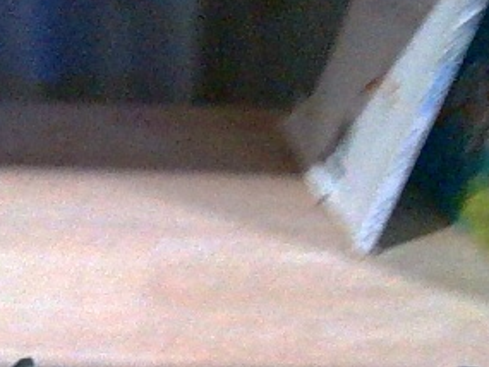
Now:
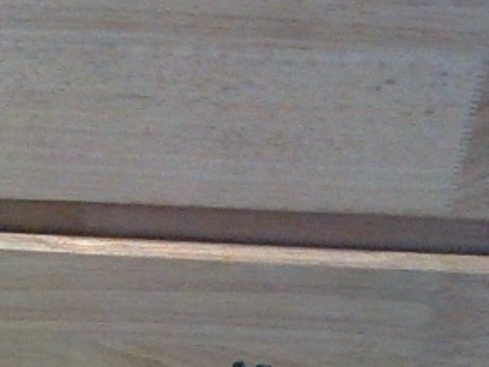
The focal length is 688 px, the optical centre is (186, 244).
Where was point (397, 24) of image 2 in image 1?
out of view
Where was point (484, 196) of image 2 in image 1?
out of view
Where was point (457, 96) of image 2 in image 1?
out of view
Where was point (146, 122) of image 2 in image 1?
out of view
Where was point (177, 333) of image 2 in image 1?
out of view
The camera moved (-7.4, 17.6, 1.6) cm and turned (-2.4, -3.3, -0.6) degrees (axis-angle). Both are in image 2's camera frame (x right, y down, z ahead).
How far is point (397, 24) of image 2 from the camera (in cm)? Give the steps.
Same point in image 1: out of view, so can't triangulate
Depth ≈ 28.5 cm
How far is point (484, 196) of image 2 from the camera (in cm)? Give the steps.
Same point in image 1: out of view, so can't triangulate
Depth ≈ 32.8 cm
